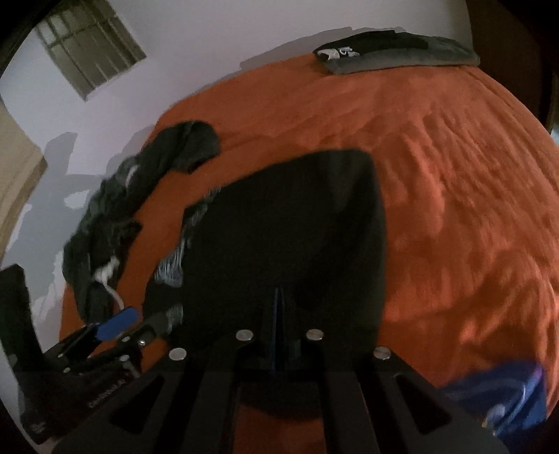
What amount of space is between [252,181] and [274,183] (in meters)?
0.030

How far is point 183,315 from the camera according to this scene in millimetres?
229

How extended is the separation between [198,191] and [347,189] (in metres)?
0.289

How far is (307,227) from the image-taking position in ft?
0.753

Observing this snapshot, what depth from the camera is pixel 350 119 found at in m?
0.350

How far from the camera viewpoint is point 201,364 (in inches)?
2.64

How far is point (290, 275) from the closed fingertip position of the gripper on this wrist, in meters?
0.081

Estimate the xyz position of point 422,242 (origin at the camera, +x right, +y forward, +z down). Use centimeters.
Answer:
(15.4, 19.9, 0.6)

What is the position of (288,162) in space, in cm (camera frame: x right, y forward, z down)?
(1.0, 26.7, -9.6)

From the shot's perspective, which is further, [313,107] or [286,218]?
[313,107]

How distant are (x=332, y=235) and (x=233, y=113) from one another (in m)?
0.522

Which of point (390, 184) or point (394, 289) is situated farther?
point (390, 184)

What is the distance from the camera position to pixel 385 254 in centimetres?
20.0

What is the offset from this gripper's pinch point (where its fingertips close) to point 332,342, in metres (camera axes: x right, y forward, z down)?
(0.020, -0.052, 0.006)

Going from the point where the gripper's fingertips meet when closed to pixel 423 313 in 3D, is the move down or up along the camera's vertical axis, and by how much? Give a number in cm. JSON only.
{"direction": "down", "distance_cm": 3.8}

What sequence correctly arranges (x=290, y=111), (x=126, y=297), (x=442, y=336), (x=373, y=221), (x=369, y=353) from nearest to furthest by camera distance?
(x=369, y=353) < (x=442, y=336) < (x=373, y=221) < (x=126, y=297) < (x=290, y=111)

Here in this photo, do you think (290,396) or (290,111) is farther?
(290,111)

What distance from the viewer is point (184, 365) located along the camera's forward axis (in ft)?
0.203

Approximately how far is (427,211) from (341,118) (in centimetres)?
25.5

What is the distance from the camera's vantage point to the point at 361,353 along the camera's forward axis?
0.234 feet

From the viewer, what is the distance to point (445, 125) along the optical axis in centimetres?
26.2

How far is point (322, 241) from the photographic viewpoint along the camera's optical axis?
21.9cm

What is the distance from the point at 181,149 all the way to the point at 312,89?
1.241 feet

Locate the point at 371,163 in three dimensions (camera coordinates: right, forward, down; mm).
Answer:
(117, 250, -95)

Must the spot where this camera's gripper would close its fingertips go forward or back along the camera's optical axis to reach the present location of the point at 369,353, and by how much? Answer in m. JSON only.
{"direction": "back", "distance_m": 0.059}

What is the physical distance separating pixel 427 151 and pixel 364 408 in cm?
34.1

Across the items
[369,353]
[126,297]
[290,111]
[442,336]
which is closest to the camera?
[369,353]
